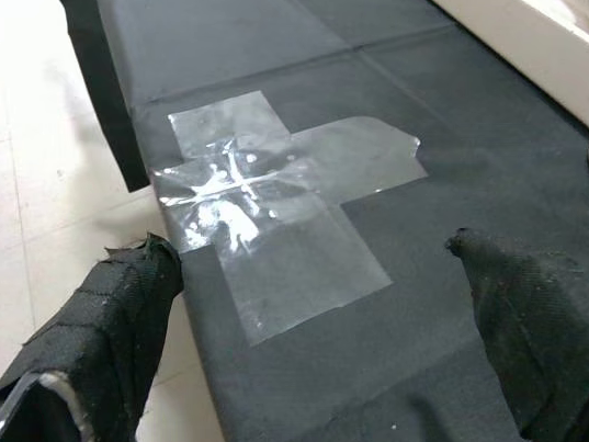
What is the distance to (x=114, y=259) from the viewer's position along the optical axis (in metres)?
0.09

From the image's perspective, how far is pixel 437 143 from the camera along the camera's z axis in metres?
0.23

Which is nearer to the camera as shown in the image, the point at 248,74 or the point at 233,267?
the point at 233,267

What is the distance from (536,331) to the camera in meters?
0.07

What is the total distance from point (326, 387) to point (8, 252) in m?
1.32

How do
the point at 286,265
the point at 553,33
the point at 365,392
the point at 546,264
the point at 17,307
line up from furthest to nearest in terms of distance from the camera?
the point at 17,307 → the point at 553,33 → the point at 286,265 → the point at 365,392 → the point at 546,264

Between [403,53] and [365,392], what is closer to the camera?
[365,392]

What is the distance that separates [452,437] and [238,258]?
10.6 centimetres

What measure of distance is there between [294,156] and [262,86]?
0.233 ft

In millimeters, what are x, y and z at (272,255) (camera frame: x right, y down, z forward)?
(-10, 15, 195)

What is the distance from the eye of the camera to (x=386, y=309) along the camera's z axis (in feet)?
0.57

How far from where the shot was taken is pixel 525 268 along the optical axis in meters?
0.08

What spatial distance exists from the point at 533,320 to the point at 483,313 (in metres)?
0.02

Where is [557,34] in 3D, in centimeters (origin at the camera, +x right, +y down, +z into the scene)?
(14.0, -9.9, 23.5)

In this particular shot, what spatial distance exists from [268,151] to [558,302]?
18.4cm

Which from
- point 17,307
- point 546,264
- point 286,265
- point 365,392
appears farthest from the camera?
point 17,307

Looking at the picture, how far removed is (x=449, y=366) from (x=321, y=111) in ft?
0.52

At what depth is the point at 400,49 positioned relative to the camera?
0.977 feet

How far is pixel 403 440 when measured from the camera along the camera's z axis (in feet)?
0.47

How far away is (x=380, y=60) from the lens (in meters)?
0.29

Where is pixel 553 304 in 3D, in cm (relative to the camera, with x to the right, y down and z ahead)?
(4.1, 1.3, 7.1)

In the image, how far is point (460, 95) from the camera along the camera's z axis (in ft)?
0.85
